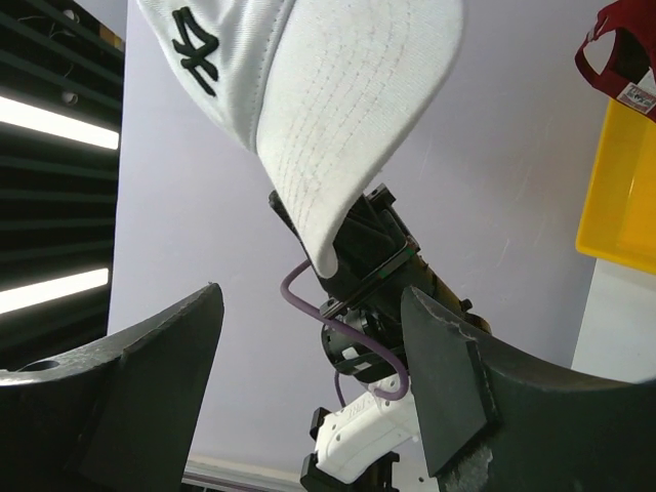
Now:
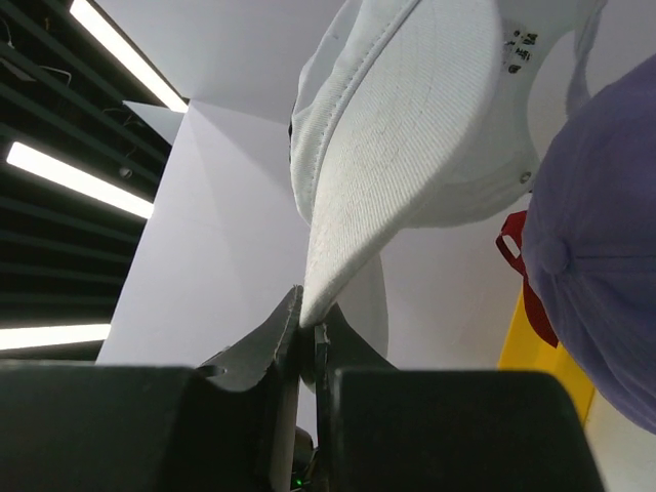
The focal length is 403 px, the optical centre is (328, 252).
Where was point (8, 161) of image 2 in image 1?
out of view
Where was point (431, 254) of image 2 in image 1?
[480, 97]
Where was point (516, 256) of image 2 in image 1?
[599, 72]
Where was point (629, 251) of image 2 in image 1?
out of view
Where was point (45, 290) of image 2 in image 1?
[26, 245]
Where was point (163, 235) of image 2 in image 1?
[143, 139]
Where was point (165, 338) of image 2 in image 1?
[182, 259]
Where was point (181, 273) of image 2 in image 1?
[181, 180]
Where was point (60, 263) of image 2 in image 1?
[32, 214]
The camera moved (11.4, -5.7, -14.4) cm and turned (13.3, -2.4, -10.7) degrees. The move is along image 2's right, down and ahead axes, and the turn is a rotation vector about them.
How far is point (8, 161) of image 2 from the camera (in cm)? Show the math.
In image 1: out of view, so can't triangulate
Depth ~ 190.4 cm
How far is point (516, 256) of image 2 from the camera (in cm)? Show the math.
In image 1: (599, 72)
Lens distortion: small
Without the rotation = (599, 72) rotated by (-13.3, 2.4, 10.7) degrees = (627, 223)
Disparity in x = 627 - 516 = 111 px
Pixels from centre = 627 - 328 = 299 px
Depth = (focal length * move right - pixels from centre * move ahead) / disparity = (403 * 11.4 - 299 * (-14.4)) / 111 = (4594.2 - (-4305.6)) / 111 = 8899.8 / 111 = 80.2 cm
